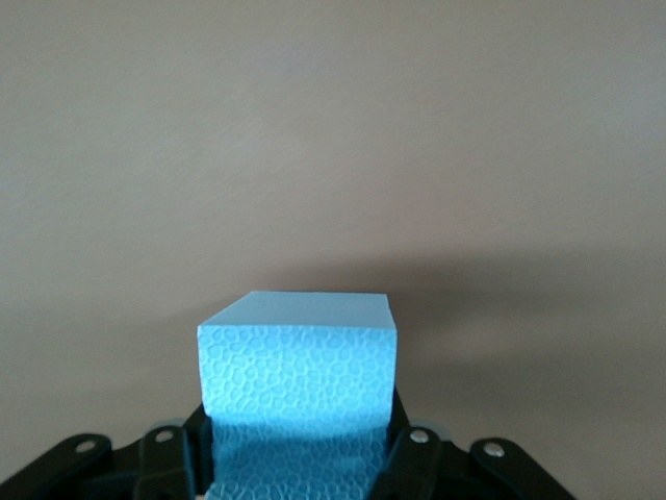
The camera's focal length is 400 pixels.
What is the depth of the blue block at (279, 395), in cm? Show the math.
Real size ≈ 5.8 cm
Opposite edges: (203, 395), (391, 395)
Size in the image = 391 - 203 = 188 px
Depth = focal length × real size / size in the image = 400 × 5.8 / 188 = 12.3 cm
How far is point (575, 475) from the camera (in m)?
0.206
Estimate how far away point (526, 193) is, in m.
0.192
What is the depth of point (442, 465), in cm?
10.6
